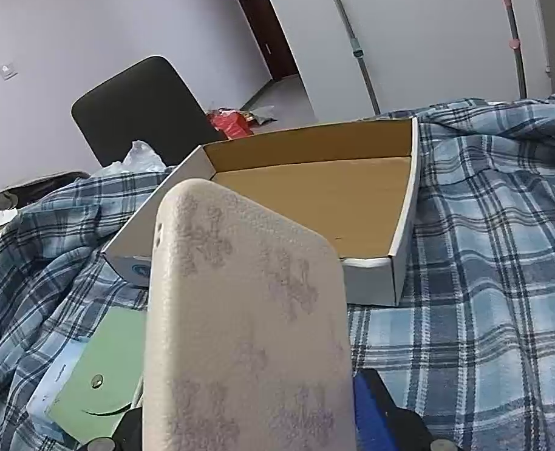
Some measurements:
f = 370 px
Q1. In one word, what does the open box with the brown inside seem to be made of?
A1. Cardboard

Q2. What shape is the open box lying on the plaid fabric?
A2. The open box is rectangular.

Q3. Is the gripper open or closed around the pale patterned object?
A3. Open, holding the object

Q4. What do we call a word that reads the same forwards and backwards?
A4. A palindrome

Q5. What distance is the spot at (251, 391) from the camera at? Reply in plain English.
A5. The depth of the spot at (251, 391) is 7.9cm.

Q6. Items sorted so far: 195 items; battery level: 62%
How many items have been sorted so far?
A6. So far, 195 items have been sorted.

Q7. Which one is deeper in the image, the blue plaid cloth at (543, 300) or the spot at (169, 279)? Reply in plain English.
A7. Of the spot at (169, 279) and the blue plaid cloth at (543, 300), the more remote from the camera is the blue plaid cloth at (543, 300).

